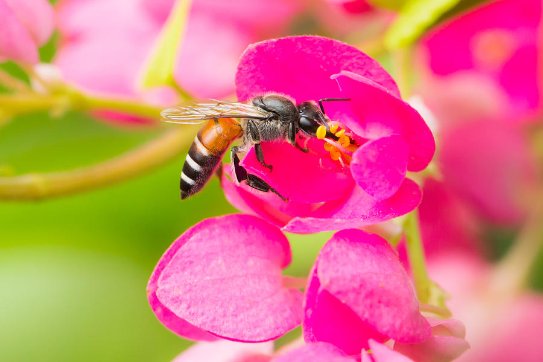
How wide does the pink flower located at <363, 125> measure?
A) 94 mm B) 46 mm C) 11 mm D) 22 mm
C) 11 mm
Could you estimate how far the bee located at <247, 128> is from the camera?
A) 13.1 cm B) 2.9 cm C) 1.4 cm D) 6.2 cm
D) 6.2 cm
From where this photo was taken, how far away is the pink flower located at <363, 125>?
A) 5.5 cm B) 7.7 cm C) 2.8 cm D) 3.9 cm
A) 5.5 cm
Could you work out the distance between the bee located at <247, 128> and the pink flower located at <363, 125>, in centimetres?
0.9 cm
